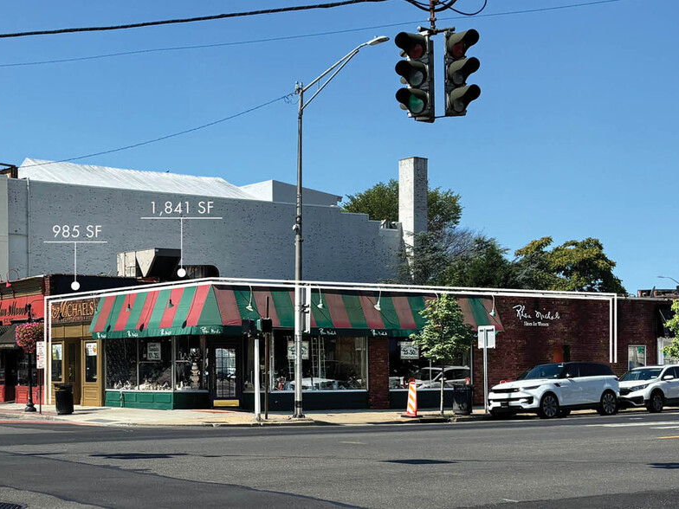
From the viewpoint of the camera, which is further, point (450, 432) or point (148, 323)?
point (148, 323)

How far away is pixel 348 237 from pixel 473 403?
2853cm

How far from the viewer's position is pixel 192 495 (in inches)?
440

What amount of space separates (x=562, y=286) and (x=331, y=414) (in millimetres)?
45326

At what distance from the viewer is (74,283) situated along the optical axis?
39.0 metres

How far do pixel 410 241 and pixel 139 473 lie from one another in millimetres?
53993

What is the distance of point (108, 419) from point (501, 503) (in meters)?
21.0

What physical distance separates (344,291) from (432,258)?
100ft

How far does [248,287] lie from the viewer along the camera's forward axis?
108 feet

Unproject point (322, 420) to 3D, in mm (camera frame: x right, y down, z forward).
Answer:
(-500, 4918, 28926)

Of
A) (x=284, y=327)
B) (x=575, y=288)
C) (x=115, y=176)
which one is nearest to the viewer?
(x=284, y=327)

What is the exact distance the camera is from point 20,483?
40.3 feet

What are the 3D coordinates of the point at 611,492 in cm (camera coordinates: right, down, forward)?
(321, 281, 1148)

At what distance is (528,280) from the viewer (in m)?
66.0

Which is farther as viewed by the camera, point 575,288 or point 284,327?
point 575,288

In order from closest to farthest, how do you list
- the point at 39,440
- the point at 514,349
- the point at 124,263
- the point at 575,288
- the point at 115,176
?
the point at 39,440 < the point at 514,349 < the point at 124,263 < the point at 115,176 < the point at 575,288

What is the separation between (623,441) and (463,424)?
8.87 m

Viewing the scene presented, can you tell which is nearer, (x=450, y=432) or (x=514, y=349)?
(x=450, y=432)

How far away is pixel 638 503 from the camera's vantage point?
34.9ft

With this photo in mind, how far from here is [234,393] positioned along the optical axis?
1299 inches

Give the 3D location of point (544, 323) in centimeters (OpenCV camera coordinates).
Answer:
(831, 279, 3950)

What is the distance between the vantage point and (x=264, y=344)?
3339 cm

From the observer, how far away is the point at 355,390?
34.7 meters
